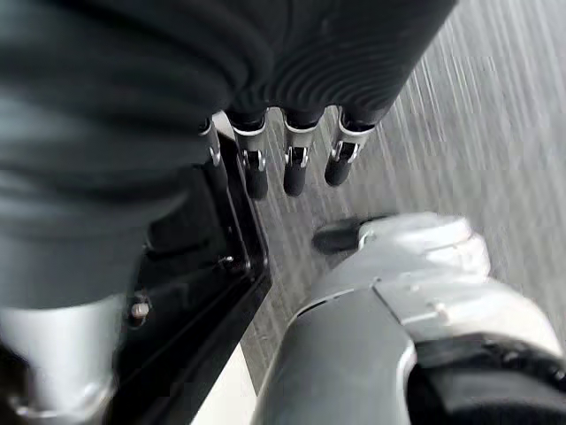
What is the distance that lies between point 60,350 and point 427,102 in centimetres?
69.2

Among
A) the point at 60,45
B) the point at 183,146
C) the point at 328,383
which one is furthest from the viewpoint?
the point at 328,383

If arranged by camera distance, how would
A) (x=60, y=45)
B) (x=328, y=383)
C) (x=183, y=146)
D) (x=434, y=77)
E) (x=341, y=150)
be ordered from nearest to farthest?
(x=60, y=45), (x=183, y=146), (x=328, y=383), (x=341, y=150), (x=434, y=77)

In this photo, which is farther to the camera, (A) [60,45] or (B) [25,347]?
(B) [25,347]

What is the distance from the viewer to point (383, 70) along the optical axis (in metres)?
0.077

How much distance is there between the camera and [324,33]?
6.4 cm

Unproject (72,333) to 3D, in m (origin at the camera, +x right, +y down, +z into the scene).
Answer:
(-0.045, 0.024, 0.064)

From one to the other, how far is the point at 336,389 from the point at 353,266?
9.1cm

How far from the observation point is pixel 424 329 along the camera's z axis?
13.0 cm

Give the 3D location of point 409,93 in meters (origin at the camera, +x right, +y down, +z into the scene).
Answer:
(0.285, -0.271, 0.576)

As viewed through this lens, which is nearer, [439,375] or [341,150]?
[439,375]

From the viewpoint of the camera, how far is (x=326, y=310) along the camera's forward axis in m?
0.112

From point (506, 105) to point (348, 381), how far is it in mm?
714

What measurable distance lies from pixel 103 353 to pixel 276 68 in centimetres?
8.7

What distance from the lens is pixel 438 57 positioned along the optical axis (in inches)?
22.30

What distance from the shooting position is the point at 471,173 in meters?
0.587

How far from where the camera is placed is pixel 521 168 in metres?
0.581

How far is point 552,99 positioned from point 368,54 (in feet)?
2.528

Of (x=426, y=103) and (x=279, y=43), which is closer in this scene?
(x=279, y=43)

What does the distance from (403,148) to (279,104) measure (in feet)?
1.893

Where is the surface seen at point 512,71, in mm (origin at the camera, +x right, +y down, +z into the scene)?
(490, -312, 562)

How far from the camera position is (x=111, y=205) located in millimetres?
53

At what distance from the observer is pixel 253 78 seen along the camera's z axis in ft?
0.227
